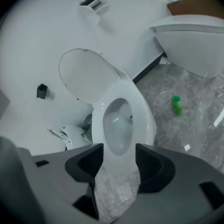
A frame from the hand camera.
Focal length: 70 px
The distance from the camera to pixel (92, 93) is 49.5 centimetres.
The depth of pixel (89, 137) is 61.3 centimetres.
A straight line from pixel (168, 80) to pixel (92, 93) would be 77.0 centimetres long.
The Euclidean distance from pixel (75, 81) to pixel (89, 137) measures 51.4 centimetres.
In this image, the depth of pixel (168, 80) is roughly 51.5 centimetres.
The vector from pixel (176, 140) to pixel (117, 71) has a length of 65.5 centimetres.
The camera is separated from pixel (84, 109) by 109.1 centimetres.
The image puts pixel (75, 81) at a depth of 43.5 centimetres.
